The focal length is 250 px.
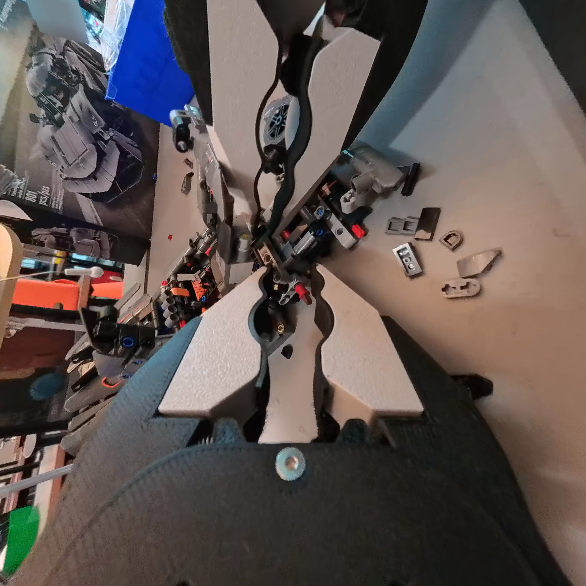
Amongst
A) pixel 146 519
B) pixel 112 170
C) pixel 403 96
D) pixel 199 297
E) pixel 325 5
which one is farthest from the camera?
pixel 112 170

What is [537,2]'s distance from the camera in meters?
0.099

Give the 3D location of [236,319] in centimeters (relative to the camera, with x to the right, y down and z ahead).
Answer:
(-2.1, 1.0, 9.2)

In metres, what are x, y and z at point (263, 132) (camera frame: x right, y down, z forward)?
(-0.030, -0.160, 0.245)

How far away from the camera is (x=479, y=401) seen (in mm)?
101

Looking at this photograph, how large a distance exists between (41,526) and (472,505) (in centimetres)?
203.7

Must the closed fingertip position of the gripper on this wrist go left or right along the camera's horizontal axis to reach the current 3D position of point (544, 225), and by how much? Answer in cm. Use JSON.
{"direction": "right", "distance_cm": 9.8}

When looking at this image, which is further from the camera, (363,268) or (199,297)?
(199,297)

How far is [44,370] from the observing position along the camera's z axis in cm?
127.6

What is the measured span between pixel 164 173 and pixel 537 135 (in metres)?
0.525

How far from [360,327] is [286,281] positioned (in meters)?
0.071

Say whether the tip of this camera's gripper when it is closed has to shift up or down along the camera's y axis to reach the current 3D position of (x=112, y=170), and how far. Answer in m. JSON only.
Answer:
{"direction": "up", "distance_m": 0.205}

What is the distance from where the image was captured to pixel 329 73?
99 millimetres

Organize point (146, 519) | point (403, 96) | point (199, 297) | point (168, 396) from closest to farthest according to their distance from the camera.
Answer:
point (146, 519) < point (168, 396) < point (403, 96) < point (199, 297)

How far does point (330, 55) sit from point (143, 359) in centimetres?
15.8

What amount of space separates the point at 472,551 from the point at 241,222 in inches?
5.31

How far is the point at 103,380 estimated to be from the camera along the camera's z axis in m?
0.188

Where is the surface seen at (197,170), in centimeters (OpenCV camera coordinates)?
(-5.6, -7.2, 14.4)

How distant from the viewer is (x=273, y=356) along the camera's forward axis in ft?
0.622

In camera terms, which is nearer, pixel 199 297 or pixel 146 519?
pixel 146 519

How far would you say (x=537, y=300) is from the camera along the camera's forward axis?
0.094 meters

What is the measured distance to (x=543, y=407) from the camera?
8.9 centimetres

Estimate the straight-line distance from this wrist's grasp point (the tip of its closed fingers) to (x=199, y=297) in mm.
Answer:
92

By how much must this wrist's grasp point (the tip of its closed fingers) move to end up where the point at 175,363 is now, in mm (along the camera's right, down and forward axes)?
(-36, 37, -77)

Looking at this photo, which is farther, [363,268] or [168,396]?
[363,268]

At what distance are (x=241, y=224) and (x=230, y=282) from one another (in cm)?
3.3

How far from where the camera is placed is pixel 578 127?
0.093 meters
